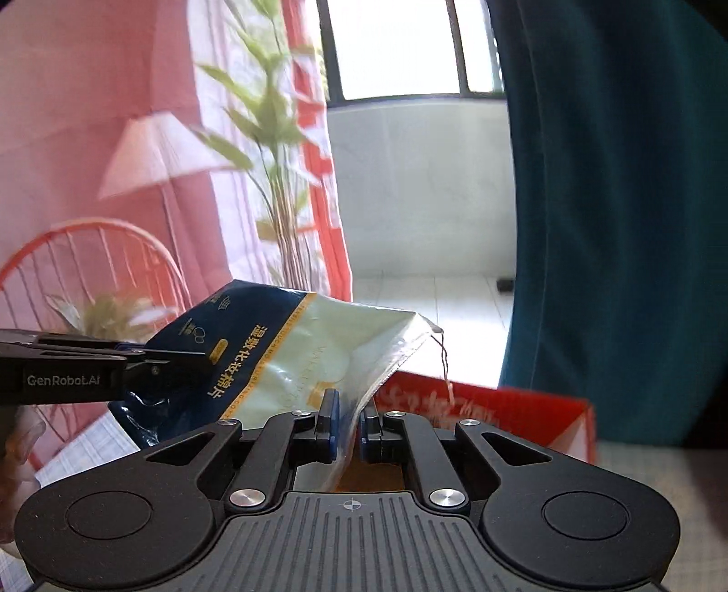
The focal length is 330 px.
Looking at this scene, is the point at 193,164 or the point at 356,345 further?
the point at 193,164

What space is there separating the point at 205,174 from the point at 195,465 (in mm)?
619

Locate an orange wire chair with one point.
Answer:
(91, 273)

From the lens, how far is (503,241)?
1.765 m

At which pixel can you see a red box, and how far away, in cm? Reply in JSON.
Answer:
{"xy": [523, 410], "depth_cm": 23.7}

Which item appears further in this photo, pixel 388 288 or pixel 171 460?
pixel 388 288

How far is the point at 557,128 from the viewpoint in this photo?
0.692ft

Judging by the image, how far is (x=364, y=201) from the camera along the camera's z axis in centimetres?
186.0

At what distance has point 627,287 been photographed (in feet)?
0.770

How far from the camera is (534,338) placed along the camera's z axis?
322mm

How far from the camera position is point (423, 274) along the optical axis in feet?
6.487

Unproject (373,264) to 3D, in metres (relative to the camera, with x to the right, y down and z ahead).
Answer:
(0.153, -0.322, 2.040)

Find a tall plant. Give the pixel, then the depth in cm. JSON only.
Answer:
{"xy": [273, 150], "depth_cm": 68.0}

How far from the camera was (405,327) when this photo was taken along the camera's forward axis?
0.568 ft

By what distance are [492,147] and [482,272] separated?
732mm

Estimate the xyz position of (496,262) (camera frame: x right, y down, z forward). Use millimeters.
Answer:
(866, -327, 1832)

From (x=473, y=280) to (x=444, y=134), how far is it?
828 millimetres

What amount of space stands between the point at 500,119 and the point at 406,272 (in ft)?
3.491

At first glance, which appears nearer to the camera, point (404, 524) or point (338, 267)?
point (404, 524)

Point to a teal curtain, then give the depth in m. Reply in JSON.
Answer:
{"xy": [614, 228], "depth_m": 0.221}

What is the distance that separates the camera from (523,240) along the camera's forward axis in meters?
0.280

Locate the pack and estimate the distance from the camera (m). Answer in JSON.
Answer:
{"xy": [282, 351], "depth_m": 0.178}
